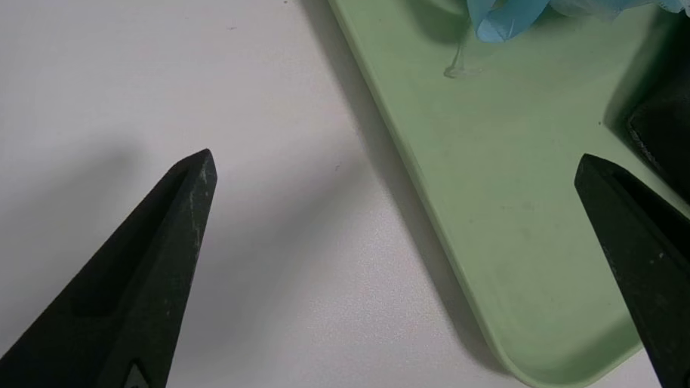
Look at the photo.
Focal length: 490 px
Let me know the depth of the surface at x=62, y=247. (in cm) Depth: 15.8 cm.
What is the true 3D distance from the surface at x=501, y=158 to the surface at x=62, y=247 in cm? Estimated: 15.9 cm.
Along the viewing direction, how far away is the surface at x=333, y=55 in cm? About 17.8 cm.
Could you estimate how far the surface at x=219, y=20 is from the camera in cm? Approximately 16.9 cm.
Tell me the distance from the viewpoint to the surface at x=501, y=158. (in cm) It's about 19.0 cm away.
